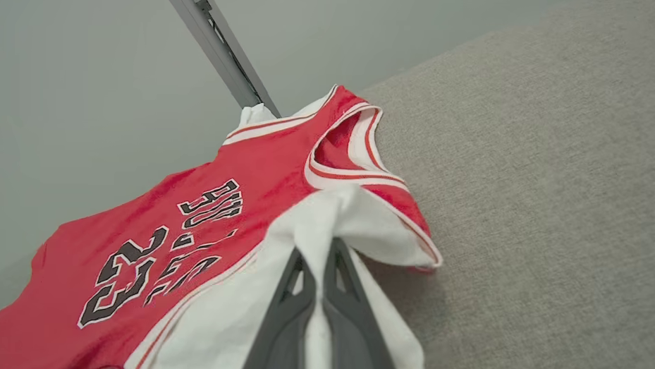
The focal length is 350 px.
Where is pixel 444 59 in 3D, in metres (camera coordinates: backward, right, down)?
(-0.363, 0.119, -0.127)

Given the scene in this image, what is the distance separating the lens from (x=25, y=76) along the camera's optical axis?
62.3cm

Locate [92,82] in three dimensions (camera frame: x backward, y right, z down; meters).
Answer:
(-0.645, -0.454, -0.195)

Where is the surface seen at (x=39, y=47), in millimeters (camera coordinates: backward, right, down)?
(-596, -522, -249)

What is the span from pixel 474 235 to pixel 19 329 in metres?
0.370

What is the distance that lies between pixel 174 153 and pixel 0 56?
0.353 m

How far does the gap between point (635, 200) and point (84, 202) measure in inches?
38.75

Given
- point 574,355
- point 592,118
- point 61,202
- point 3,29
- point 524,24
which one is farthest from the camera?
point 61,202

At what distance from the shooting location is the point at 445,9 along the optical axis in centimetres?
62.6

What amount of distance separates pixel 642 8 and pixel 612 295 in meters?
0.283

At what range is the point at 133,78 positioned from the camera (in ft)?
2.127

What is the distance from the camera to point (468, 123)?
0.251 m

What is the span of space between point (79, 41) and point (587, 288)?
2.539ft

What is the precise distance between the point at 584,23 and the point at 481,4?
1.238 ft

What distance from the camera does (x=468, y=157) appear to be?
0.224 m

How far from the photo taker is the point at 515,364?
0.130m

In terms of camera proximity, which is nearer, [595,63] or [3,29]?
[595,63]

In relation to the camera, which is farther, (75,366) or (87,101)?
(87,101)

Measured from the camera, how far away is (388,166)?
251mm

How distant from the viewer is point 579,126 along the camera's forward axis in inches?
8.18

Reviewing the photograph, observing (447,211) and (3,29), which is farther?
(3,29)

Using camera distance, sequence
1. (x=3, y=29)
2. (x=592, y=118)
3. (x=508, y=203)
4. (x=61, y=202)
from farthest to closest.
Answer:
(x=61, y=202) > (x=3, y=29) > (x=592, y=118) > (x=508, y=203)

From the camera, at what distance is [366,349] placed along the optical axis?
6.3cm
